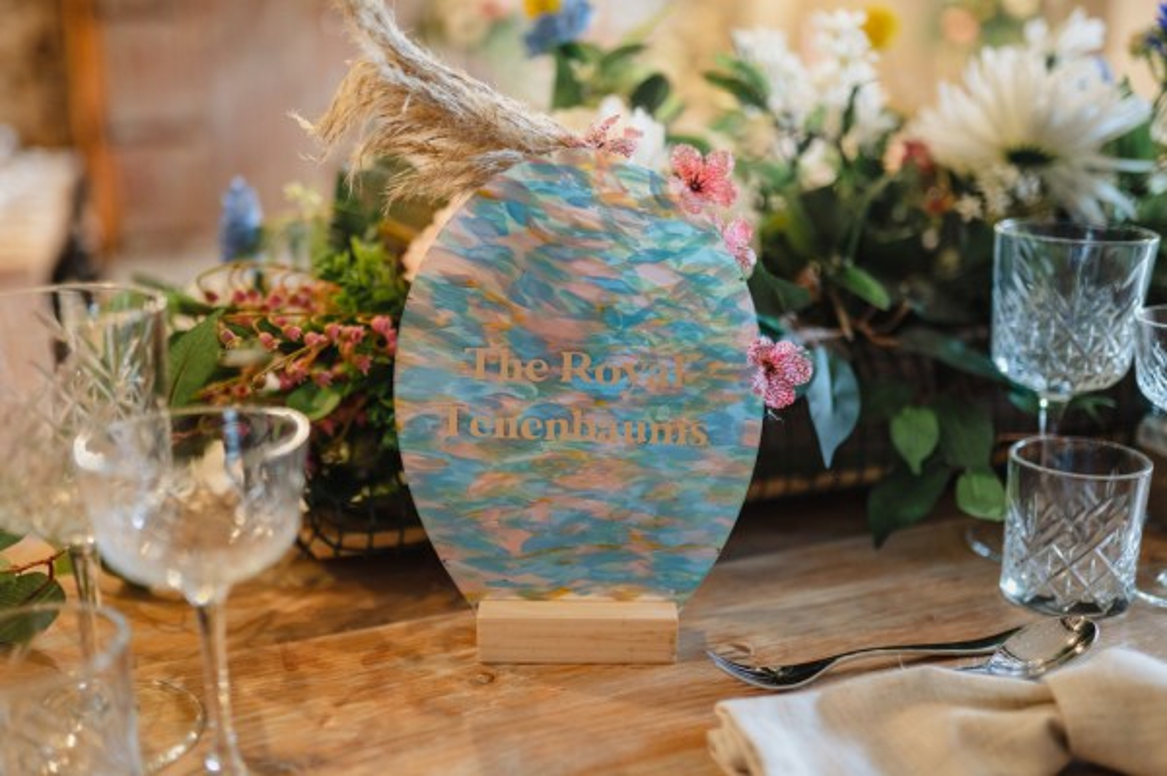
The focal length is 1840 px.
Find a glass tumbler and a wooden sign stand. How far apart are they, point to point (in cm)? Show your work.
Glass tumbler: at (1074, 526), depth ≈ 93.1 cm
Wooden sign stand: at (576, 631), depth ≈ 90.5 cm
Difference across the image ≈ 25.6 cm
Depth difference = 93.1 − 90.5 = 2.6 cm
Straight-line distance = √(difference across the image² + depth difference²) = √(25.6² + 2.6²) = 25.7 cm
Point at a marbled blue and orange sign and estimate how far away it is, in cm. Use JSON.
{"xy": [578, 386], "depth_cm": 89.5}
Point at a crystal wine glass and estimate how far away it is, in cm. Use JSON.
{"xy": [1064, 314], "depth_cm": 100.7}
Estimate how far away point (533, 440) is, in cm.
89.9
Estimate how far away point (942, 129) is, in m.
1.17
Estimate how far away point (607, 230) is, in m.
0.89
